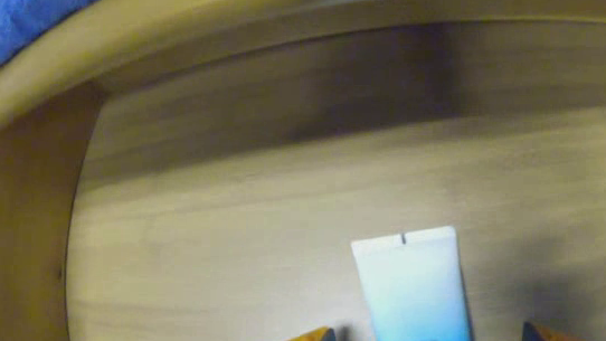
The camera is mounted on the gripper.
Could you estimate how far the spot at (286, 46) is from the camera?
=> Maybe 10.3 inches.
Say the depth of the spot at (565, 179).
=> The spot at (565, 179) sits about 6.1 inches away.
What distance is the spot at (394, 225) from the camera at?
=> Approximately 6.9 inches.
i need the depth for the spot at (358, 187)
=> About 7.6 inches from the camera.
Checking: how far is the spot at (450, 3) from my camera right now?
=> 8.3 inches or so.
